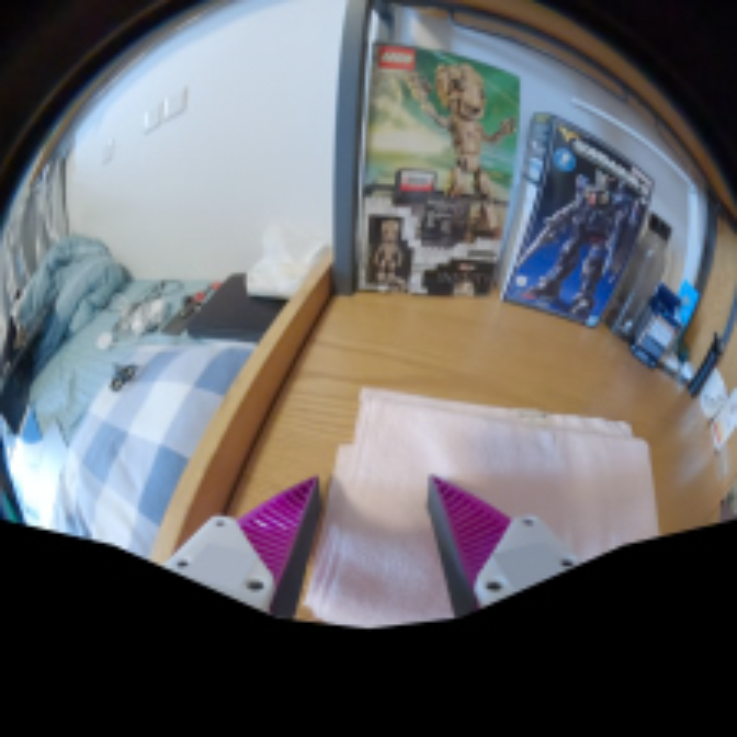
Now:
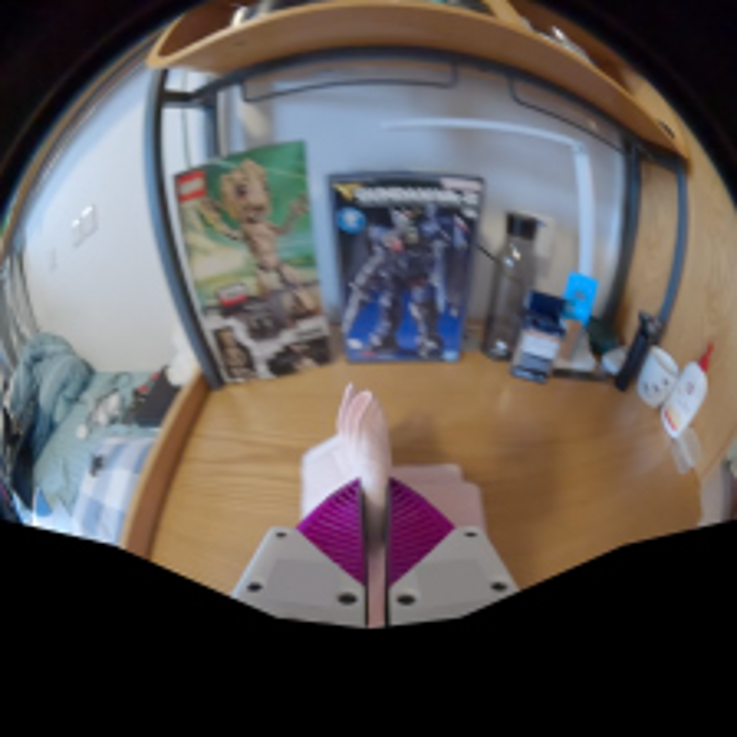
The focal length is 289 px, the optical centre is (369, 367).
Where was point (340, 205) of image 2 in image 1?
[558, 143]
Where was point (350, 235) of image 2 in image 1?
[559, 172]
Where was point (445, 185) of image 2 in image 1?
[632, 171]
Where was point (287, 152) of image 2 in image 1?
[505, 78]
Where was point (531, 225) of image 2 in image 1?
[667, 229]
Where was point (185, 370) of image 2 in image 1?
[275, 276]
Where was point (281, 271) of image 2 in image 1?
[478, 177]
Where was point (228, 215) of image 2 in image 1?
[438, 100]
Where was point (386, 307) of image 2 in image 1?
[565, 253]
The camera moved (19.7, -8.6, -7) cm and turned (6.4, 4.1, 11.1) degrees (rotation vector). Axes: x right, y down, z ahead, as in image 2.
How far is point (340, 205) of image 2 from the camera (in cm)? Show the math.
Match in image 1: (558, 143)
Lens distortion: too large to triangulate
Estimated depth ~ 31.4 cm
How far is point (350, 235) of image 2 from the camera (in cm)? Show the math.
Match in image 1: (559, 172)
Lens distortion: too large to triangulate
Estimated depth ~ 34.2 cm
